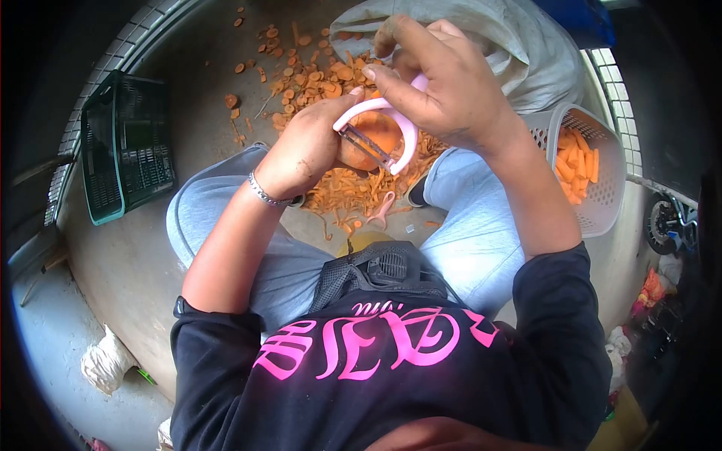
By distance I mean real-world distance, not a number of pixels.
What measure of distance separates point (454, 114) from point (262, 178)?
147 mm

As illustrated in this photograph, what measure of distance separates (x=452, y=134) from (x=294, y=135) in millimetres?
114

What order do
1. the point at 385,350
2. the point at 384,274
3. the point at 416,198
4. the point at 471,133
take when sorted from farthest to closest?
1. the point at 416,198
2. the point at 384,274
3. the point at 385,350
4. the point at 471,133

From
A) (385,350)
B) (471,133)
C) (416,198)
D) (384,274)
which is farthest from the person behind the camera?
(416,198)

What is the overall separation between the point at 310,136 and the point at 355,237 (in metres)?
0.64

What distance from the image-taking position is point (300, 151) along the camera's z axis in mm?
159

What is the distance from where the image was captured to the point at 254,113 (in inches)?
24.72

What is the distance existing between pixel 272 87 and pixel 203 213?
54.6cm

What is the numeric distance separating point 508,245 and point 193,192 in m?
0.47

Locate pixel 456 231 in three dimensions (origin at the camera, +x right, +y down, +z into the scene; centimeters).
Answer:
(16.1, 0.9, 37.2)

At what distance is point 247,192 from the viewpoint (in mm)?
171

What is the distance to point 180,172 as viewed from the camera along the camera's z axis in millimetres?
647

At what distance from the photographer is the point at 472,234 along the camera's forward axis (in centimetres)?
34.3

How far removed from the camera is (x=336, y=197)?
2.356 feet

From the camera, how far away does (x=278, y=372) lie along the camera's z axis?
165 mm

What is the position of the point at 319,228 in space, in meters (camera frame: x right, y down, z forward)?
(-0.143, 0.006, 0.769)

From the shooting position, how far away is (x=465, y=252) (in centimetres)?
34.3

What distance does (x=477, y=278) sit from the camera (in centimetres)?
33.0

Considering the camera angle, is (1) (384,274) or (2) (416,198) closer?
(1) (384,274)

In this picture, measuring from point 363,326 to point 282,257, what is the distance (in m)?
0.18

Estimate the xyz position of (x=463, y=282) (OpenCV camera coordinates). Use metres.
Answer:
(0.164, 0.092, 0.342)

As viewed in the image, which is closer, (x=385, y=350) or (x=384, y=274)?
(x=385, y=350)
